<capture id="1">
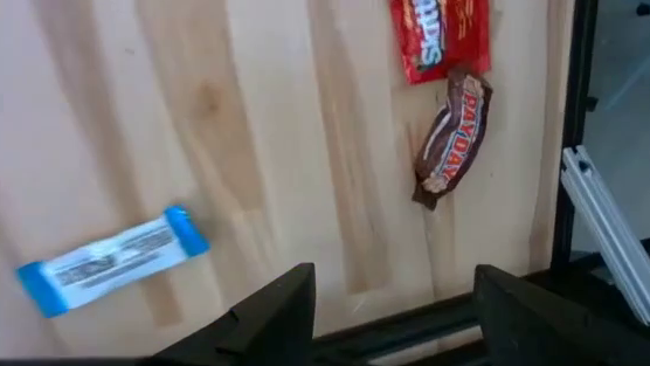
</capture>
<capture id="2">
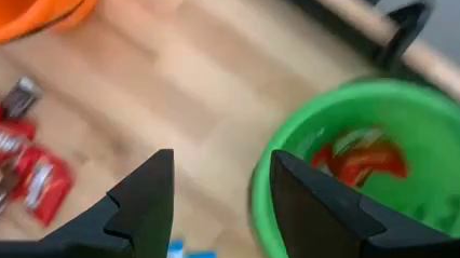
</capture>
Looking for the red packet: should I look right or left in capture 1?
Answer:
Right.
